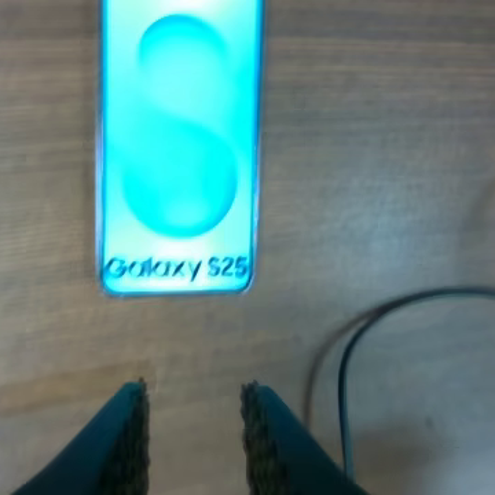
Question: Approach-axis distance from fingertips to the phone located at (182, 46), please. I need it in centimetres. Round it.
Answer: About 14cm along the axis.

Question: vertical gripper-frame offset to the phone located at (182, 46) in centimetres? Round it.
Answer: It's 7cm up.

